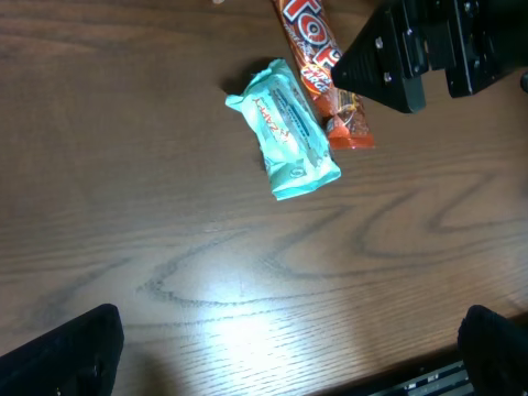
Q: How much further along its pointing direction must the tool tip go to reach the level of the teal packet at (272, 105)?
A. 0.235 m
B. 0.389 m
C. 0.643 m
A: A
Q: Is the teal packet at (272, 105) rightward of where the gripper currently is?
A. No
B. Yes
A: A
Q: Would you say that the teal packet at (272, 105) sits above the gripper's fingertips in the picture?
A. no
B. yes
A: B
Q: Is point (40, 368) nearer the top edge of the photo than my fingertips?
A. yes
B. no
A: B
